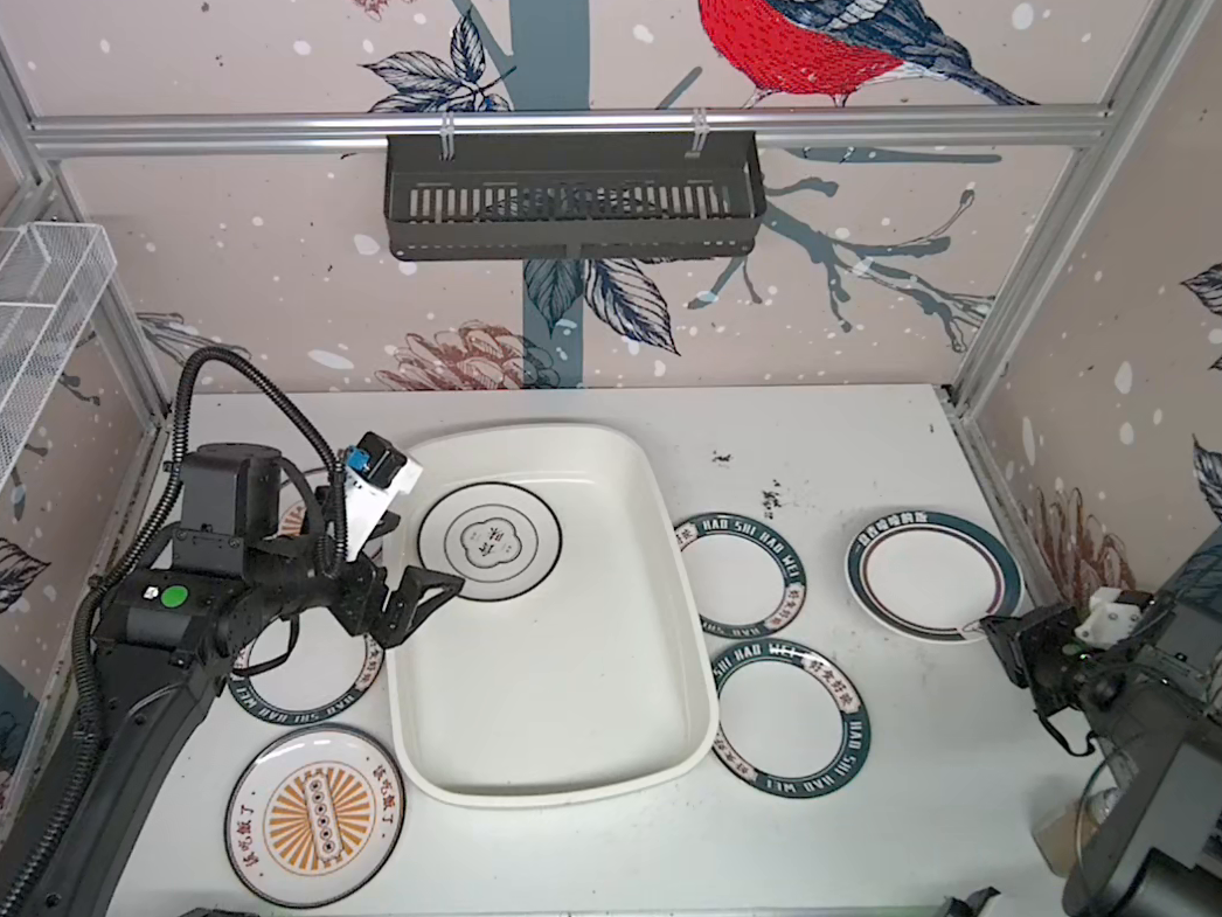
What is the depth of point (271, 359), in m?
1.232
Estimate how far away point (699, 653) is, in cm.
87.5
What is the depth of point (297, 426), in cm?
62.7
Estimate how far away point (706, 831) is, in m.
0.854
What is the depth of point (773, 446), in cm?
118.5
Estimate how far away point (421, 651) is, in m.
0.976
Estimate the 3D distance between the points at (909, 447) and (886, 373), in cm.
13.1
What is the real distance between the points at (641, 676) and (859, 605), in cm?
25.1
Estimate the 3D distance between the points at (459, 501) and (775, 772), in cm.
48.3
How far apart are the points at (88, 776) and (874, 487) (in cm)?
99.3
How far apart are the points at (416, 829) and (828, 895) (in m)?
0.404
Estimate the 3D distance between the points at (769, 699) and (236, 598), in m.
0.625
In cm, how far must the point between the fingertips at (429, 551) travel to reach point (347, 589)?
10.5
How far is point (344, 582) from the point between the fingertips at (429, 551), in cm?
11.0
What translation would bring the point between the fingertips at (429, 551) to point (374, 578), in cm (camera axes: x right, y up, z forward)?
-3.0, -1.0, -10.7
